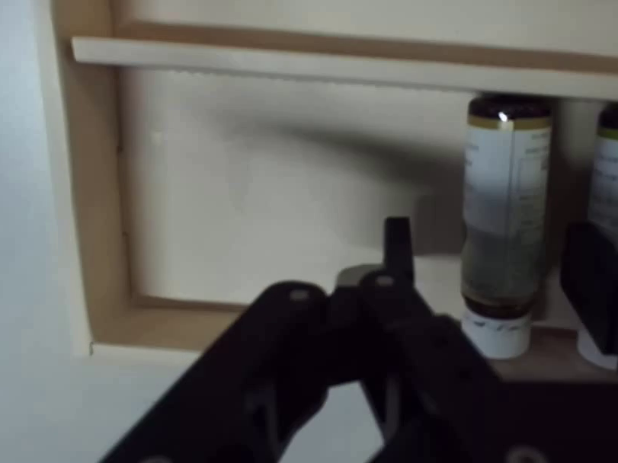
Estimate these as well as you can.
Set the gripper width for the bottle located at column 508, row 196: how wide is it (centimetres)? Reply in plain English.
The width across the bottle located at column 508, row 196 works out to 2.4 cm.
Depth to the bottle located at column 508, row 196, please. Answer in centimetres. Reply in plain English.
In camera coordinates, the bottle located at column 508, row 196 has a depth of 16.2 cm.
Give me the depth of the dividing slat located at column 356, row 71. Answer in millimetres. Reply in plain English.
In this image, the depth of the dividing slat located at column 356, row 71 is roughly 162 mm.
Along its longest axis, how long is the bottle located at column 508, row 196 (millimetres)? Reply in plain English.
Measured along its longest side, the bottle located at column 508, row 196 is about 82 mm.
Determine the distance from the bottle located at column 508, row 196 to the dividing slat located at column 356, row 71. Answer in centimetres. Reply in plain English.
The bottle located at column 508, row 196 and the dividing slat located at column 356, row 71 sit about 5.7 cm from each other.
